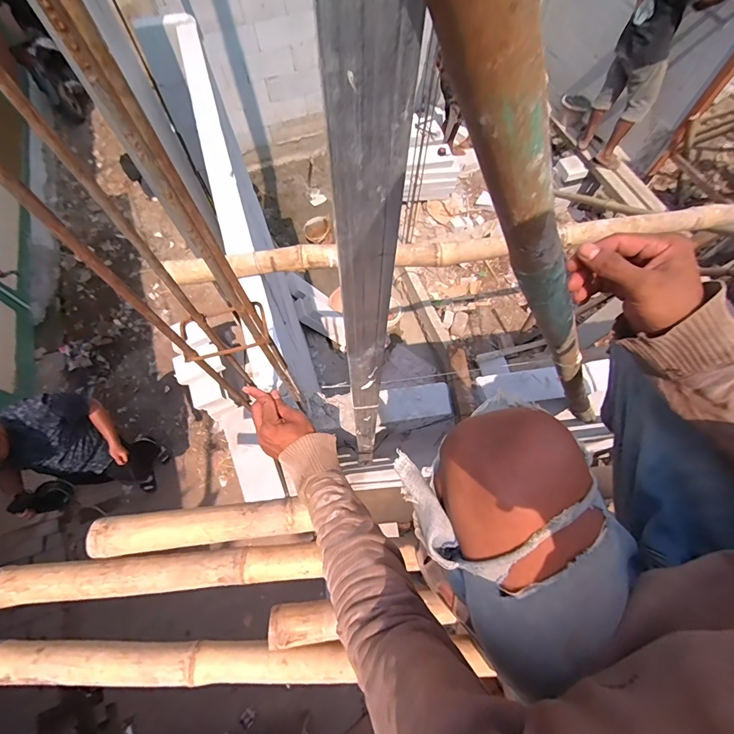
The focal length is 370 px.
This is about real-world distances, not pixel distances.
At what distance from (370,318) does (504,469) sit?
157 millimetres

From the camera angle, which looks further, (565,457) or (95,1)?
(95,1)

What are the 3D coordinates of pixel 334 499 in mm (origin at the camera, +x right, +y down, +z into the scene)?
(-43, 174, 482)

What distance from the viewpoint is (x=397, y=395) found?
795mm

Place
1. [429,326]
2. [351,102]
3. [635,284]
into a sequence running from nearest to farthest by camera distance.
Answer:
[351,102] < [635,284] < [429,326]

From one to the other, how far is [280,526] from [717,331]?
24.33 inches

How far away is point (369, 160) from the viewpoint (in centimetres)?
16.8

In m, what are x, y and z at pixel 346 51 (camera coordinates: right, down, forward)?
(-0.007, -0.110, 0.129)

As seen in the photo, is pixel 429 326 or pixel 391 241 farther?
pixel 429 326

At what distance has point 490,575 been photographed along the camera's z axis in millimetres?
293

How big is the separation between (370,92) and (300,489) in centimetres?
47.5

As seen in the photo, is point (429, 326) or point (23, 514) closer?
point (23, 514)

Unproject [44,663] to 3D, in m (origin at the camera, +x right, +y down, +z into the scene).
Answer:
(-0.495, 0.456, 0.565)

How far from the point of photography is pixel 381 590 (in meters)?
0.386

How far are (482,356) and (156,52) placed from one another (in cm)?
237.6

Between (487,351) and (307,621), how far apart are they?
2.475 metres

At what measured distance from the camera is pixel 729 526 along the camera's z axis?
0.378 meters

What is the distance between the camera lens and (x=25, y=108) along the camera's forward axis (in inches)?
8.04

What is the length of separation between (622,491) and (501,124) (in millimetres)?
469

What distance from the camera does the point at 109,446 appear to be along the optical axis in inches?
74.72

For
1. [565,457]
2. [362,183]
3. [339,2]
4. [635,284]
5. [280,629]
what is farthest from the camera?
[280,629]

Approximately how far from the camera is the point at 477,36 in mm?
116

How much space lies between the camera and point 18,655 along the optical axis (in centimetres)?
57.4
